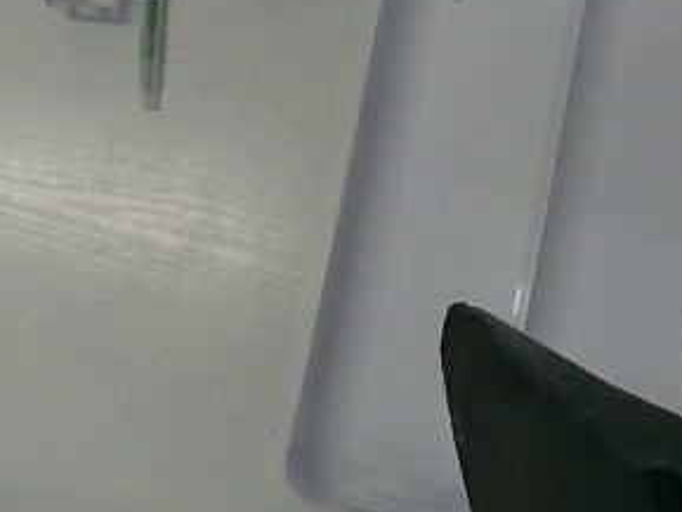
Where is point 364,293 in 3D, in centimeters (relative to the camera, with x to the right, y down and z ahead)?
(0.9, 1.6, 41.0)

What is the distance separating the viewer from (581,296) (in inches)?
15.89

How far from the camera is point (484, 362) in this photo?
0.431 ft

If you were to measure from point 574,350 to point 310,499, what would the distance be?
127mm

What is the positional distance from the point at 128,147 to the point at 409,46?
5.35 inches

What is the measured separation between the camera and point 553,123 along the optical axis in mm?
409

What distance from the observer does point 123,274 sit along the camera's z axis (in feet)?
1.37

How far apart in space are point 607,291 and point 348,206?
0.371 ft

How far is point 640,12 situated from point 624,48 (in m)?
0.02

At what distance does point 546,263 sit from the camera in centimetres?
40.6

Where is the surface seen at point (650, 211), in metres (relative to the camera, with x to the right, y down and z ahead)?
(0.127, -0.019, 0.404)

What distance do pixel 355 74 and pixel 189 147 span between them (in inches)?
3.22

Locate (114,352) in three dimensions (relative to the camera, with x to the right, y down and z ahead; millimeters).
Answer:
(-103, 44, 416)

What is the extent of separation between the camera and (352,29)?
0.42m

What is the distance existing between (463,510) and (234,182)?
0.561 ft

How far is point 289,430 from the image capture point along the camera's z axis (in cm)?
40.4

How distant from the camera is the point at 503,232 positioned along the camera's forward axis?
40.8cm

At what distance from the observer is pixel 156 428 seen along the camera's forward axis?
412 mm
